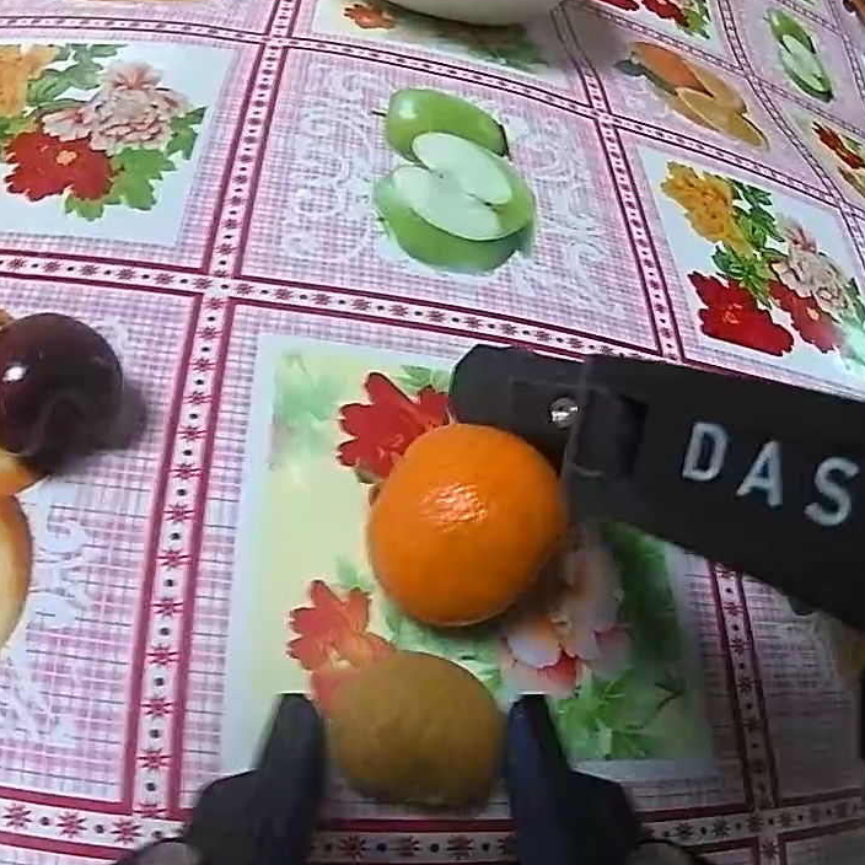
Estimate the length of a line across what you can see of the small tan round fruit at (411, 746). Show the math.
True size ≈ 2.5 cm
Edge pixels: (406, 802), (422, 653)
Size in pixels = √((422 - 406)² + (802 - 653)²) = 150 px
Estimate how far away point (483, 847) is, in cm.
12.7
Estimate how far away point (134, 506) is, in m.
0.139
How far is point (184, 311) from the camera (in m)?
0.164
